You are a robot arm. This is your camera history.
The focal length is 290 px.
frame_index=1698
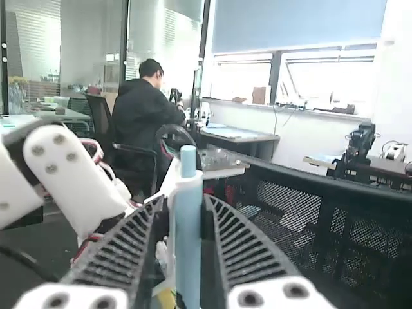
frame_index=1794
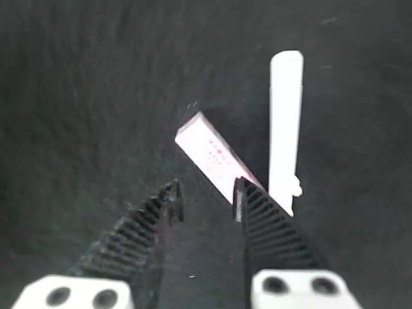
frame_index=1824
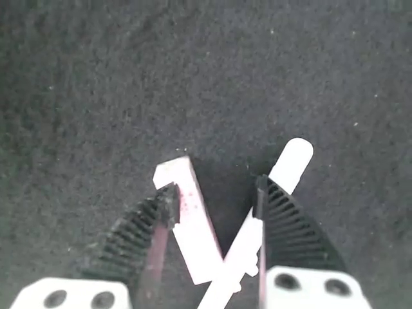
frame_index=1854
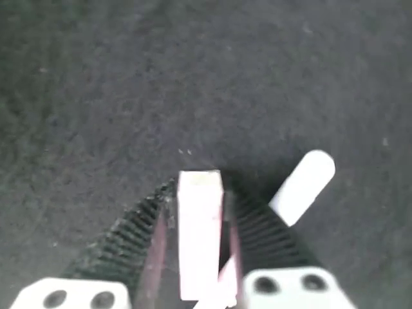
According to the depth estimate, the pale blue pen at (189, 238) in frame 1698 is 0.4 ft from the camera.
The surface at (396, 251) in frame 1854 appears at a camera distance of 0.4 ft.
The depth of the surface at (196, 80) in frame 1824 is 0.4 ft.
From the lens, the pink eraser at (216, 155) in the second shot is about 0.5 ft away.
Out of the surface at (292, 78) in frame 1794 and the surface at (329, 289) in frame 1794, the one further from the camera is the surface at (292, 78) in frame 1794.
